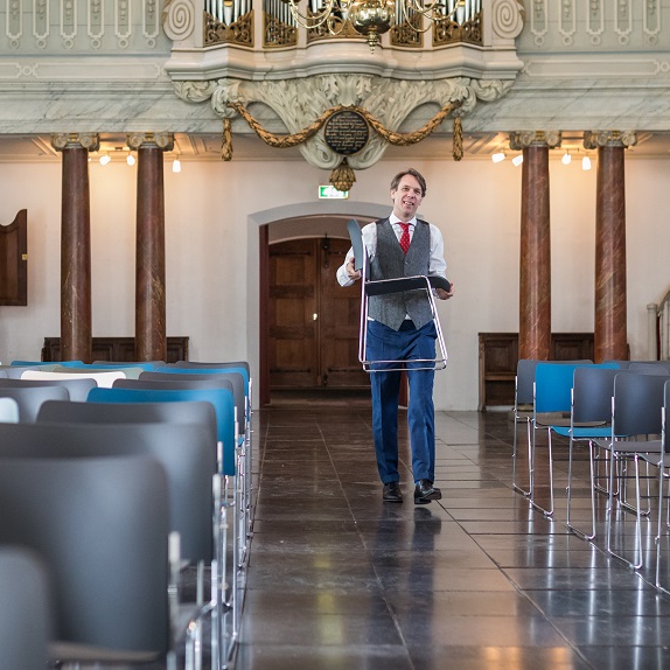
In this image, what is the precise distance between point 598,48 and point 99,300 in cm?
735

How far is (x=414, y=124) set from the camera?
44.0 ft

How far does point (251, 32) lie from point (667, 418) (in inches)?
364

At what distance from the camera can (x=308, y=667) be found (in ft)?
12.0

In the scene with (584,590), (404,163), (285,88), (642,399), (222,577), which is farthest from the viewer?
(404,163)

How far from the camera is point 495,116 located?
530 inches

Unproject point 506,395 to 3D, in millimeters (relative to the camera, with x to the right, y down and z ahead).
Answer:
(2336, 824, 16174)

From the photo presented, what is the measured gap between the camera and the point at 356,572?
5.16m

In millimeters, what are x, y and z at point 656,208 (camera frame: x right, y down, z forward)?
(4385, -1725, 16269)

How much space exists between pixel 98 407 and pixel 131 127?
34.1 feet

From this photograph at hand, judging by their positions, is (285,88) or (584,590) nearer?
(584,590)

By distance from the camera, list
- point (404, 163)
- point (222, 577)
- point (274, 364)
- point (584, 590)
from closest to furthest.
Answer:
point (222, 577) < point (584, 590) < point (404, 163) < point (274, 364)

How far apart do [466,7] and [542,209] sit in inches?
97.7

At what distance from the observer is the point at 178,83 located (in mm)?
13202

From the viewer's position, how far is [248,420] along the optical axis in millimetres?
6518

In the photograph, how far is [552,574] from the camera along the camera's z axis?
17.0 feet

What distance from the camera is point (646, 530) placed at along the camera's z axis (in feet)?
21.3

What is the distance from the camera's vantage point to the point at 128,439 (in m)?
2.93

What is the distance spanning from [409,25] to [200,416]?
10258 millimetres

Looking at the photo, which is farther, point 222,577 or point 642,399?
point 642,399

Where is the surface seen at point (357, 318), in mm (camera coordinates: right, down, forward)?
(374, -278, 19532)

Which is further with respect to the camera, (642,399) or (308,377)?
(308,377)

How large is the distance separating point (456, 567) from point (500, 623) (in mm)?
1055
